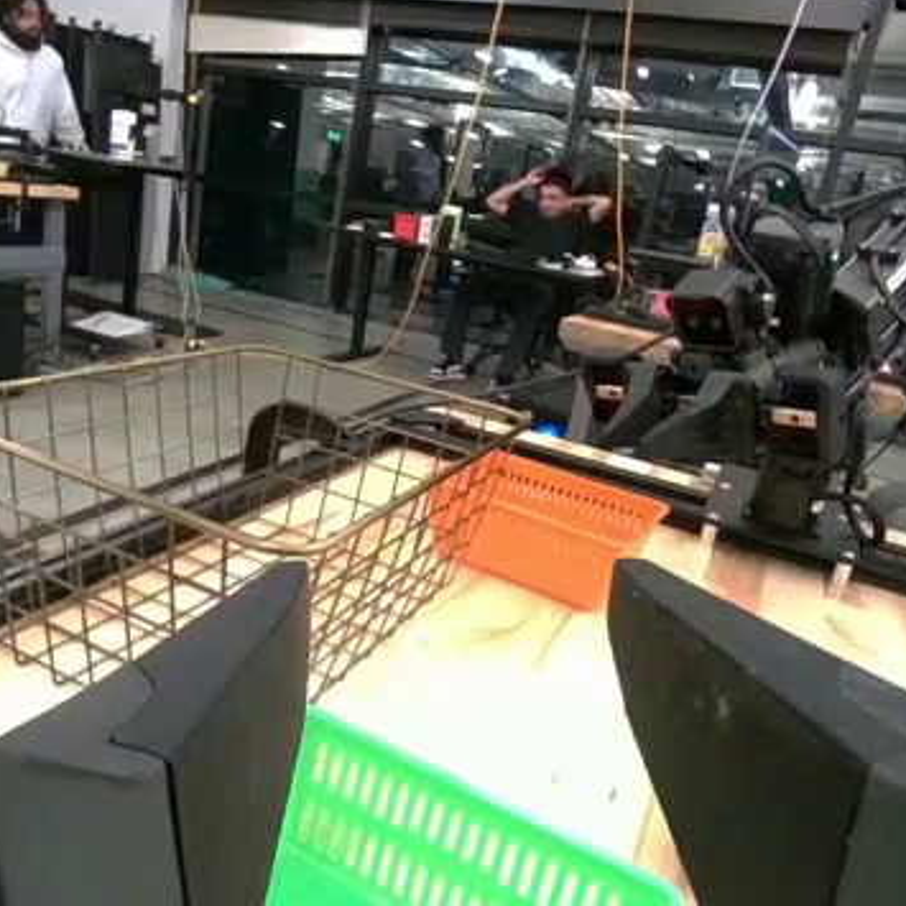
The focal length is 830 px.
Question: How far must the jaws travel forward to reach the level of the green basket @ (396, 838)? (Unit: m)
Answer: Roughly 0.131 m

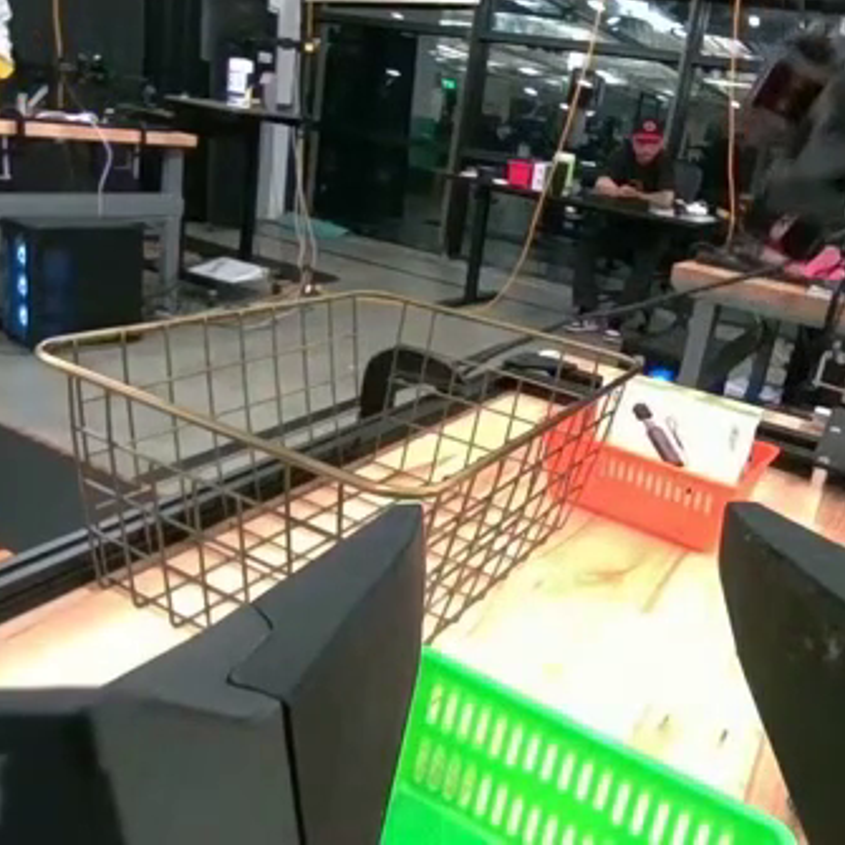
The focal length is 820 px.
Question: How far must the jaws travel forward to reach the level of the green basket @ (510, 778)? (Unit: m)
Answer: Roughly 0.131 m

